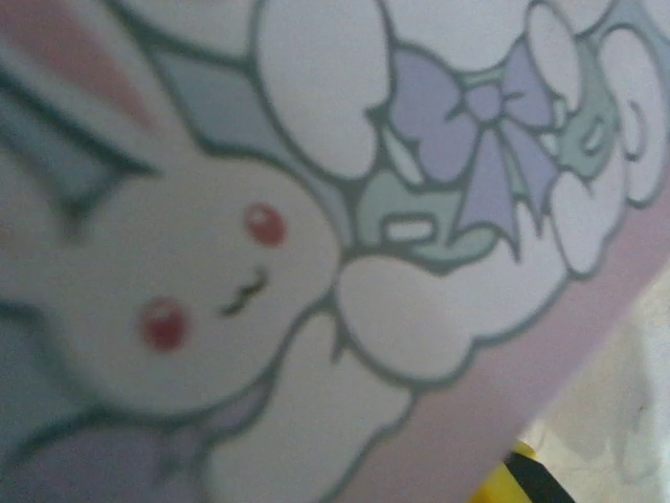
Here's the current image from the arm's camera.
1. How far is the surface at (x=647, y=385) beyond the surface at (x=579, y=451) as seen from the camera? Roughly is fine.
Approx. 6 cm.
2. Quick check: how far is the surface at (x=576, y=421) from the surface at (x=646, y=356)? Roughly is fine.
Approx. 10 cm.
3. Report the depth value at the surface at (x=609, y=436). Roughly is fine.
Approx. 23 cm.
